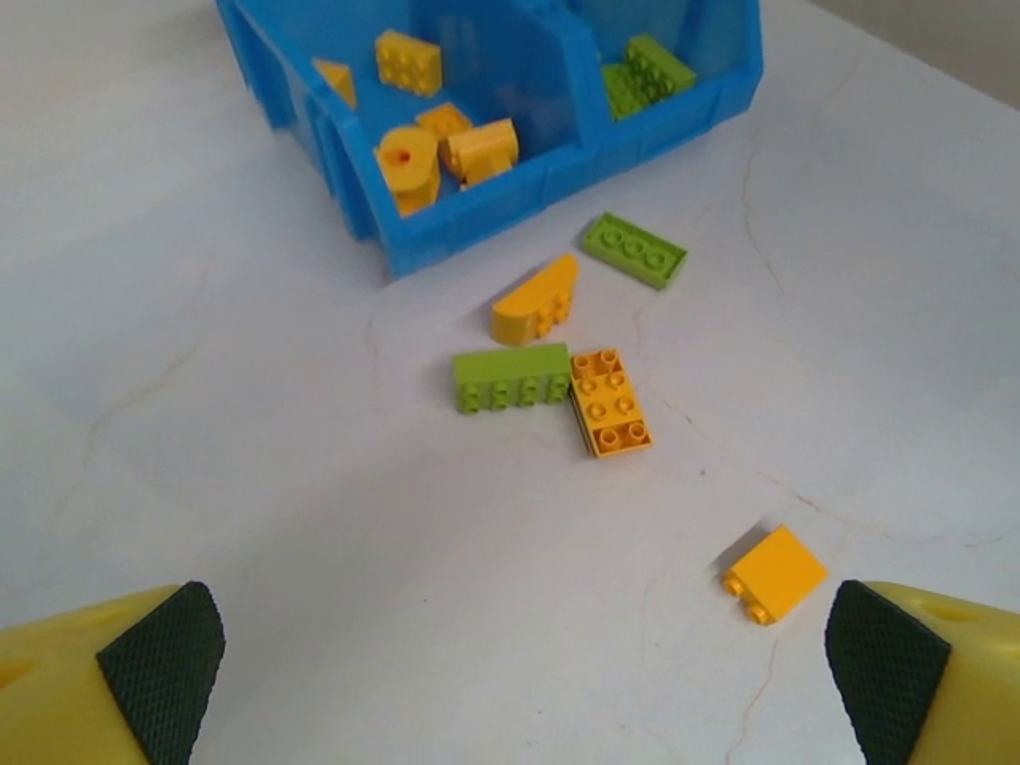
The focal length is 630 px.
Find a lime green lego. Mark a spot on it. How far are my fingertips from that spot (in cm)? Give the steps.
Where the fingertips would meet: at (521, 614), depth ≈ 9.4 cm
Lime green lego: at (614, 239), depth ≈ 42.0 cm
Ahead = object depth - fingertip depth = 42.0 - 9.4 = 32.6 cm
Right of the fingertips ≈ 6.8 cm
Down from the fingertips ≈ -13.0 cm
Total distance = √(ahead² + right² + down²) = √(32.6² + 6.8² + (-13.0)²) = 35.7 cm
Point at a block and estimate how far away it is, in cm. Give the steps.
Position in the image: (776, 574)
Edge pixels: (744, 604), (805, 548)
Size in pixels = √((805 - 744)² + (604 - 548)²) = 83 px
Actual size ≈ 4.2 cm
Depth = focal length · actual size / size in pixels = 630 · 4.2 / 83 = 31.9 cm
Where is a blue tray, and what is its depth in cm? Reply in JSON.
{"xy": [521, 59], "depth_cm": 40.3}
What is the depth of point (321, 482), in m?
0.334
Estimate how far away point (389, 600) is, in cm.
30.5
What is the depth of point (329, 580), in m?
0.308
